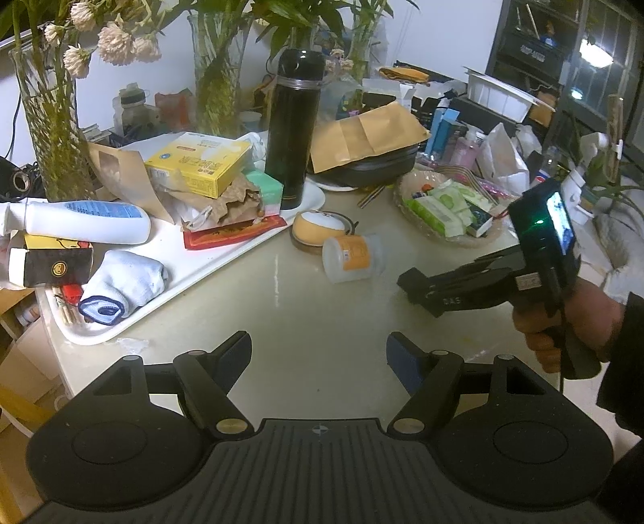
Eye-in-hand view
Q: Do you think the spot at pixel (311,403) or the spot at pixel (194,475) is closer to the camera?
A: the spot at pixel (194,475)
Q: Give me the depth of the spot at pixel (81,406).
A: 5.3 centimetres
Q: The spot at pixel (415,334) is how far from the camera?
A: 32.2 centimetres
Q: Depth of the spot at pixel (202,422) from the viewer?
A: 6.0 centimetres
